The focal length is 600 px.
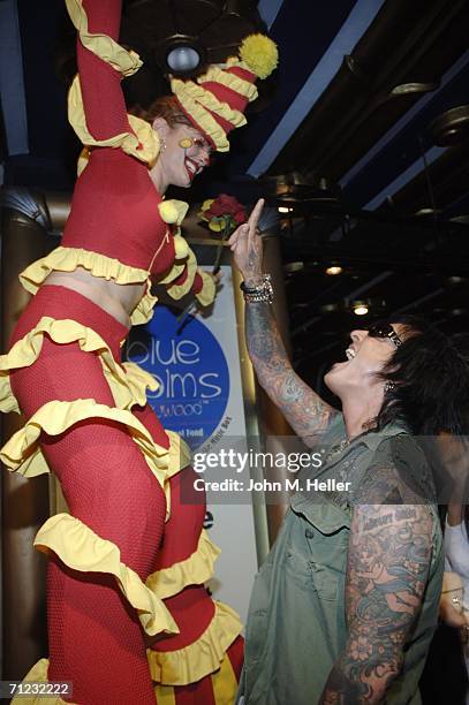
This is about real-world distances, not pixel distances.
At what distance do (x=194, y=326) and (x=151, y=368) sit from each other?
22 centimetres

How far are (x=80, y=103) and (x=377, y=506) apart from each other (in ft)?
2.91

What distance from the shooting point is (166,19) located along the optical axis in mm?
1622

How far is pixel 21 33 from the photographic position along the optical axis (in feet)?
6.43

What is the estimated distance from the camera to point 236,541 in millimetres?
2002

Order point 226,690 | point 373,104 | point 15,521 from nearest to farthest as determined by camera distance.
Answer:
point 226,690, point 15,521, point 373,104

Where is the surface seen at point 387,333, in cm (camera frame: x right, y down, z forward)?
(31, -4, 124)

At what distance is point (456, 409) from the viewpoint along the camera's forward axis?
3.51ft

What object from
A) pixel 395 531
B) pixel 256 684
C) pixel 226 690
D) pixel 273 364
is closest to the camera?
pixel 395 531

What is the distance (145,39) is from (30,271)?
0.87 m

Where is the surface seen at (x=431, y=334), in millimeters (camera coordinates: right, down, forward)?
(377, -34, 1158)

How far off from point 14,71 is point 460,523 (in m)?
2.03

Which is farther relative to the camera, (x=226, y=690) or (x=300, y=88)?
(x=300, y=88)

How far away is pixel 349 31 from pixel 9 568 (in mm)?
2046

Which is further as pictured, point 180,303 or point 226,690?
point 180,303

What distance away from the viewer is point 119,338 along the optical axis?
3.75ft

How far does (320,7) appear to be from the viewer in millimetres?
1961

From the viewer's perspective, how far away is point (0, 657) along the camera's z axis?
5.93ft

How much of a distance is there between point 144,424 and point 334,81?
62.8 inches

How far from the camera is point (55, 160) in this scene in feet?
8.29

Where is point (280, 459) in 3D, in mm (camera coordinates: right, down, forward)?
(111, 258, 1461)

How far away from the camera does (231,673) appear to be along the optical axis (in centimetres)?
125

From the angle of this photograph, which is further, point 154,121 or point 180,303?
point 180,303
